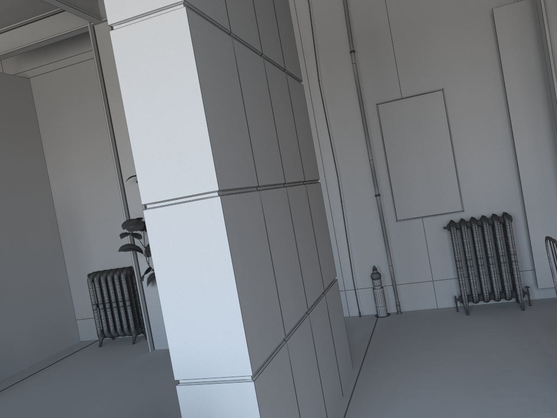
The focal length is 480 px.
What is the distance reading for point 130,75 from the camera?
216cm

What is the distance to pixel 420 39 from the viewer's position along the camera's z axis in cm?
518

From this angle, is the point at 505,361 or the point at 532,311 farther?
the point at 532,311

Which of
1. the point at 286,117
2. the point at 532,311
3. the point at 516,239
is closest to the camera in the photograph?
the point at 286,117

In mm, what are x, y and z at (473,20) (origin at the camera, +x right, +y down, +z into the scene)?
(2026, -1958, 5012)

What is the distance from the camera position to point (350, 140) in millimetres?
5487

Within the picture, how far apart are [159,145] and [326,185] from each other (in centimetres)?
363

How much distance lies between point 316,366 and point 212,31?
2.06m

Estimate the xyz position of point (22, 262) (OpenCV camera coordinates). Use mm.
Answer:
(-3251, 672, 6114)

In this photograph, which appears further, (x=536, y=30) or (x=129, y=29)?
(x=536, y=30)

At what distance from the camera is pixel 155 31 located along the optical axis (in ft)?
6.91

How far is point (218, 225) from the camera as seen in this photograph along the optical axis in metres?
2.09

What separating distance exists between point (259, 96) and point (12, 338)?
4832mm

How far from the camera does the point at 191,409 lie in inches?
86.9

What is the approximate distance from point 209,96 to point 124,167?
3819 millimetres

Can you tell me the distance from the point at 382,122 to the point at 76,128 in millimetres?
4093

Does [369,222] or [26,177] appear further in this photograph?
[26,177]

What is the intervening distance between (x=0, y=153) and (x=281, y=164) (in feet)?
15.3

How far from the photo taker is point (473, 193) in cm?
515

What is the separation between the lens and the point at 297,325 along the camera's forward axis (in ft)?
9.31

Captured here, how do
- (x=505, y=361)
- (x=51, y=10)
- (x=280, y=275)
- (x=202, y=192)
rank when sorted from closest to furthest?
(x=202, y=192) → (x=280, y=275) → (x=505, y=361) → (x=51, y=10)

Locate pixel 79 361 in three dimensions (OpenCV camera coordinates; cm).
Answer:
(-241, 184, 583)

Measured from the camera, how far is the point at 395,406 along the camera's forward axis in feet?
10.7
